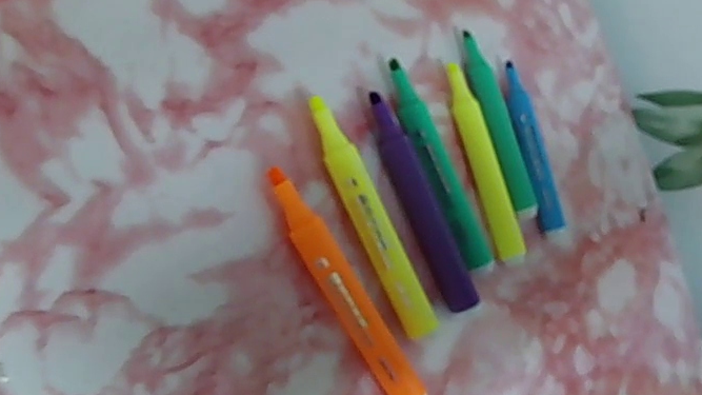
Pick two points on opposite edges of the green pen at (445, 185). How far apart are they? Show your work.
True size ≈ 11.7 cm
Edges: (389, 63), (484, 267)
Size in pixels = sqrt((484 - 389)^2 + (267 - 63)^2) = 225 px
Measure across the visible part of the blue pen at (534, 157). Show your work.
True size ≈ 11.7 cm
Edges: (509, 61), (555, 233)
Size in pixels = sqrt((555 - 509)^2 + (233 - 61)^2) = 178 px
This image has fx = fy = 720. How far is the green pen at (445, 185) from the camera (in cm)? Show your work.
Distance = focal length * true size / size in pixels = 720 * 11.7 / 225 = 37.4 cm
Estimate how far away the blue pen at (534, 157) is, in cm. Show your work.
Distance = focal length * true size / size in pixels = 720 * 11.7 / 178 = 47.3 cm
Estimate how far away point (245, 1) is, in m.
0.31
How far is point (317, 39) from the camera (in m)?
0.34
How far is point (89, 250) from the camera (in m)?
0.21
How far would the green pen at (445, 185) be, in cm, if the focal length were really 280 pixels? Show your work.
Distance = focal length * true size / size in pixels = 280 * 11.7 / 225 = 14.6 cm
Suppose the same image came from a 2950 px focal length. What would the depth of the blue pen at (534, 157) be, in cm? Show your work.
Distance = focal length * true size / size in pixels = 2950 * 11.7 / 178 = 193.9 cm
